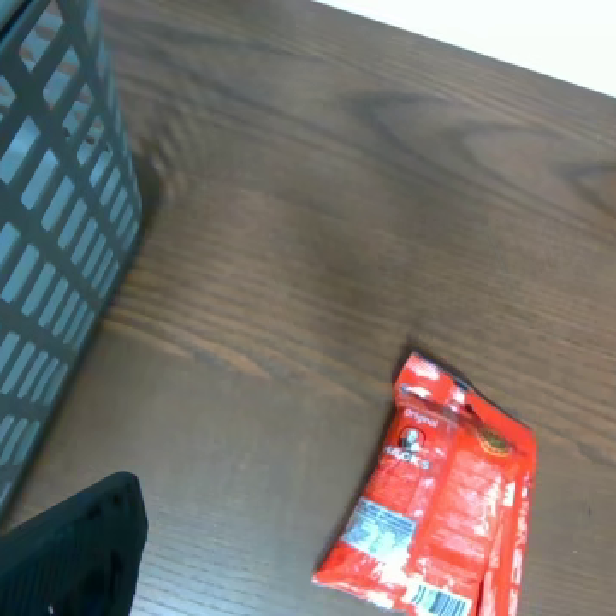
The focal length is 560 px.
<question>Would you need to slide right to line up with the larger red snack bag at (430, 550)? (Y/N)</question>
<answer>Y</answer>
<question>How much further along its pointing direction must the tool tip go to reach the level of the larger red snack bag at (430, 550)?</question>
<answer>0.185 metres</answer>
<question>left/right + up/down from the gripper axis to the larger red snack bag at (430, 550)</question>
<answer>0.032 metres right, 0.229 metres down</answer>
